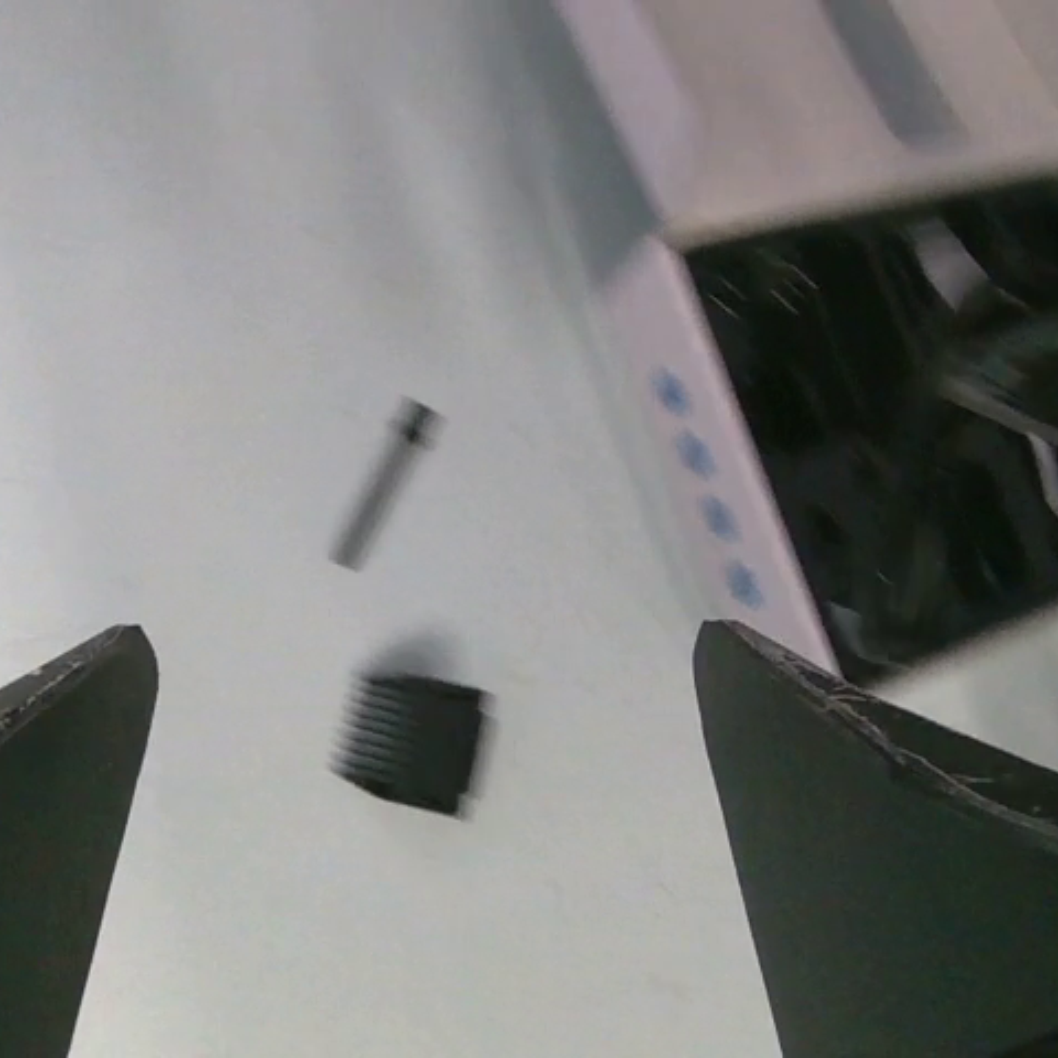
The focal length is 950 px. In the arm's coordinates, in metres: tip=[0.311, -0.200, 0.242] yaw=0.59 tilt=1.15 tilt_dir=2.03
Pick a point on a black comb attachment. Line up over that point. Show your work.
Black comb attachment: pixel (411, 739)
Where the gripper would land: (268, 730)
Gap right in the picture ≈ 0.054 m
Gap up in the picture ≈ -0.004 m
Picture right, in the arm's axes = (cos(yaw), sin(yaw)) = (cos(0.59), sin(0.59)) = (0.831, 0.556)
Picture up, in the arm's axes = (-sin(yaw), cos(yaw)) = (-0.556, 0.831)
Move = gap right × picture right + gap up × picture up = 0.054 × (0.831, 0.556) + (-0.004) × (-0.556, 0.831) = (0.047, 0.027) m
Target = tip + move = (0.311, -0.200) + (0.047, 0.027) = (0.358, -0.173) m
Length of the move = √(0.047² + 0.027²) = 0.054 m
Lined up before moving (within 0.02 m)? 0.054 ≥ 0.02, so no
